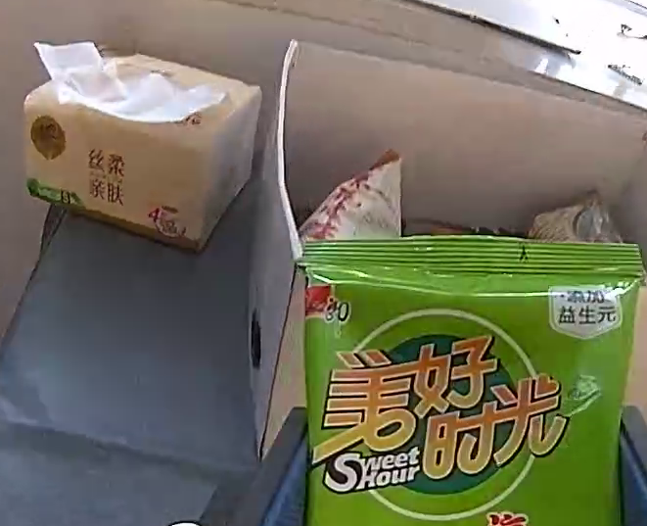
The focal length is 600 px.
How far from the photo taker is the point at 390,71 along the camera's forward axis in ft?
1.176

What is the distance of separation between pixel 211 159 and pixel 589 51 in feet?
1.381

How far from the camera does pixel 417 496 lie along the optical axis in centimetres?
9.7

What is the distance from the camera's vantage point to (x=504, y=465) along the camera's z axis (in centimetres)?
9.6

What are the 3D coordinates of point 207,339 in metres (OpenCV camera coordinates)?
(-0.063, 0.040, 0.315)

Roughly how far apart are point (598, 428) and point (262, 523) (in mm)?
60

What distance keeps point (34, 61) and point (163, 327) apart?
0.847 feet

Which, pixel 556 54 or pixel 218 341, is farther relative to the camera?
pixel 556 54

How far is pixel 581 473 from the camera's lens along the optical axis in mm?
94

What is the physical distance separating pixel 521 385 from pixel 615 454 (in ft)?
0.072

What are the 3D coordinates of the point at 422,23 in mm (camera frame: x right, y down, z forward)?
(74, -195, 458)

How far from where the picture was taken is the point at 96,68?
338mm

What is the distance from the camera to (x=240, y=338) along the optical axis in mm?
321

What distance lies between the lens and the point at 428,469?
0.098 meters

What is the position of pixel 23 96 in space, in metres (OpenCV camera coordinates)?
(-0.250, -0.130, 0.433)

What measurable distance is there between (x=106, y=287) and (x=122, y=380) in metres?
0.067

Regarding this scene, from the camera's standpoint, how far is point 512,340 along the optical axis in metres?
0.099

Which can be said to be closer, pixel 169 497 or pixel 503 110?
pixel 169 497

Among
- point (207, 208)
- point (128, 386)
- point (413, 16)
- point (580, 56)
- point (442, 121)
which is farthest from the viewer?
point (580, 56)

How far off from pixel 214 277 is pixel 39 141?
14.1 centimetres

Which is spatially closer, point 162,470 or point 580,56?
point 162,470

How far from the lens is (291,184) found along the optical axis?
406 millimetres

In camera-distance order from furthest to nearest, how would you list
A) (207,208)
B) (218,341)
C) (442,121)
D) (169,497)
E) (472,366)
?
1. (442,121)
2. (207,208)
3. (218,341)
4. (169,497)
5. (472,366)
